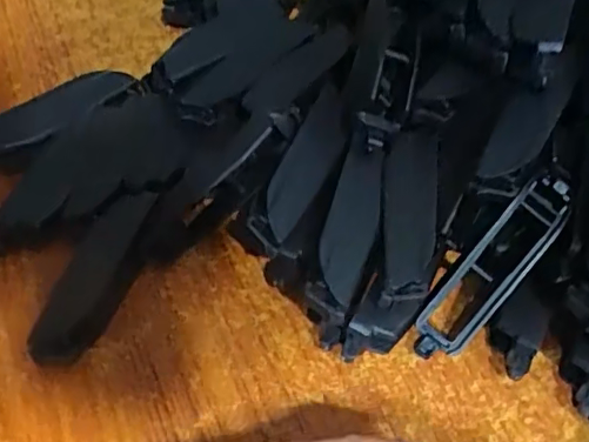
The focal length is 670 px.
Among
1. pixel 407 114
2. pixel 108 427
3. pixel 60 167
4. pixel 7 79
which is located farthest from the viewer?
pixel 7 79

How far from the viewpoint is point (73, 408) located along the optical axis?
21.6 cm

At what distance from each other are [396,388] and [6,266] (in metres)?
0.146

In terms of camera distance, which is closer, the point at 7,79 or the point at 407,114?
the point at 407,114

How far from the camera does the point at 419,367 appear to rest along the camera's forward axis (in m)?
0.229

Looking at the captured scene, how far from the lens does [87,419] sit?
215mm

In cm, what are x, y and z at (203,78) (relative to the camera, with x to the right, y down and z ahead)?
(-3.6, -5.7, 26.6)

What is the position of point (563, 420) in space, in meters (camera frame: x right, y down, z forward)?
(0.088, 0.065, 0.221)

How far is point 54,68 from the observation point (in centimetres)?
30.4

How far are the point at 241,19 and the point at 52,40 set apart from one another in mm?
97

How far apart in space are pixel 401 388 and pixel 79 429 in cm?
10.5

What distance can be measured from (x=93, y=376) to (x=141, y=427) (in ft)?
0.081

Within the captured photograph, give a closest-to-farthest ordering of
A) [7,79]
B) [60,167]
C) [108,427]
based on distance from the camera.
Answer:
1. [108,427]
2. [60,167]
3. [7,79]

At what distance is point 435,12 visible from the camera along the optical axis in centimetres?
24.9

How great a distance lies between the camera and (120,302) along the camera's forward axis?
0.790 ft

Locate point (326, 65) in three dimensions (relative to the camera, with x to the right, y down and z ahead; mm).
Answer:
(13, -63, 273)

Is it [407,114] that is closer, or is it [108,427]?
[108,427]

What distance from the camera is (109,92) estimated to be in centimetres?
28.2

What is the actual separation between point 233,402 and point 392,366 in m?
0.055

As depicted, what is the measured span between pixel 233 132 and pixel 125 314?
7.8 centimetres

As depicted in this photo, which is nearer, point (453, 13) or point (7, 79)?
point (453, 13)

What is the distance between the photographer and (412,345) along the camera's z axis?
0.761 ft

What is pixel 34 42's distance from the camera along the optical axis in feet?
1.046
